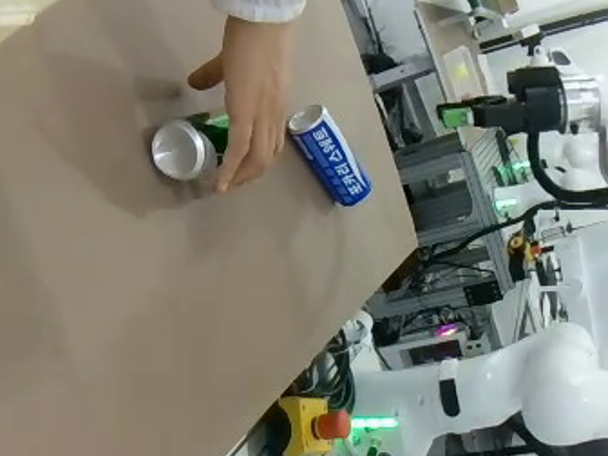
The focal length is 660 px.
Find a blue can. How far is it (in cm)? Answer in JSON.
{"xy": [317, 134], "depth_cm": 74.6}
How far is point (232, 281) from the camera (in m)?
0.603
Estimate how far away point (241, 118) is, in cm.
51.1
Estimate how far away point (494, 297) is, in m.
2.640
